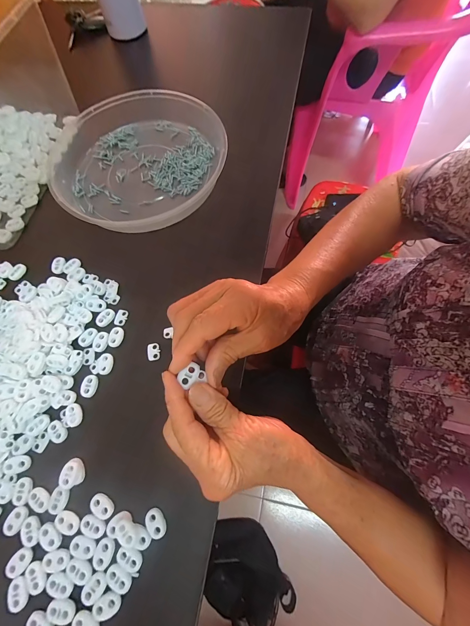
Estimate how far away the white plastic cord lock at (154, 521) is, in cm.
24.3
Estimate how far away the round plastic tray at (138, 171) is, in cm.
38.2
